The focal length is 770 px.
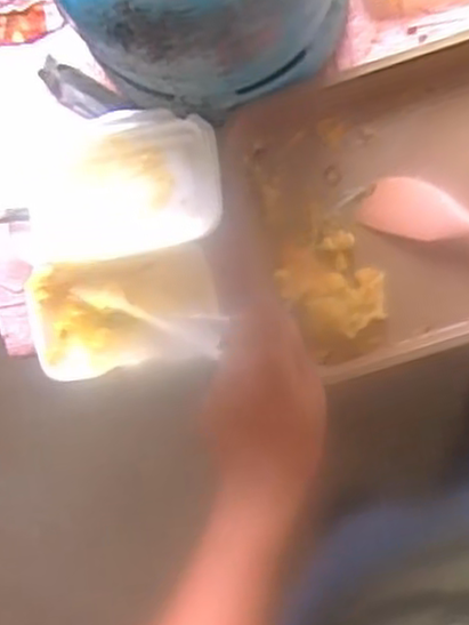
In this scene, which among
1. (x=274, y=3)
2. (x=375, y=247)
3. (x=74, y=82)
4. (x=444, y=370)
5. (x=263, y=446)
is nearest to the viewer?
(x=263, y=446)

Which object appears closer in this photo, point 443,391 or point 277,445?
point 277,445

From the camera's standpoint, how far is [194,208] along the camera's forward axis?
0.795 metres

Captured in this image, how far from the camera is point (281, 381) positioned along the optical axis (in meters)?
0.519

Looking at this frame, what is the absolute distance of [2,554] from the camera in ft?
5.335

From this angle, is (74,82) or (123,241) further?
(74,82)

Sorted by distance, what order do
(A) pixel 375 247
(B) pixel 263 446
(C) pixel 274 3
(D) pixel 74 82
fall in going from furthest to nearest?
(D) pixel 74 82 > (A) pixel 375 247 > (C) pixel 274 3 > (B) pixel 263 446

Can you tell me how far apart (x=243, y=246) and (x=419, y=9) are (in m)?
0.318

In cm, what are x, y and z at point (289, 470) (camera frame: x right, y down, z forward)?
(3.6, 10.5, 50.2)

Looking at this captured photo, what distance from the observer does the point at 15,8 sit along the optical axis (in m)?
0.936

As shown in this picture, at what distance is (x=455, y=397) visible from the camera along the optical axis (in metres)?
1.439

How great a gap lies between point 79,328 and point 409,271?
1.133 ft

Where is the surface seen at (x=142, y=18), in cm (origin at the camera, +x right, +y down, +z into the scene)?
(-7.4, -23.9, 70.1)

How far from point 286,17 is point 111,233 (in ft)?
0.866

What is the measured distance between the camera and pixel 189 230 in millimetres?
797

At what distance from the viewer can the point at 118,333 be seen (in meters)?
0.809

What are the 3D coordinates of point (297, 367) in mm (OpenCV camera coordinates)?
(43, 38, 529)

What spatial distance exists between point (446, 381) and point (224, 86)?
0.874 metres

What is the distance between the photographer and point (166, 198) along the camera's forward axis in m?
0.801

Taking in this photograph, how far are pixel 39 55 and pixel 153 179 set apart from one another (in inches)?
8.84

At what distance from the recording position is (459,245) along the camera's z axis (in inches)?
29.81

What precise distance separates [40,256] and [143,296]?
11.5 cm

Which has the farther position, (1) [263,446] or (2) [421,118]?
(2) [421,118]
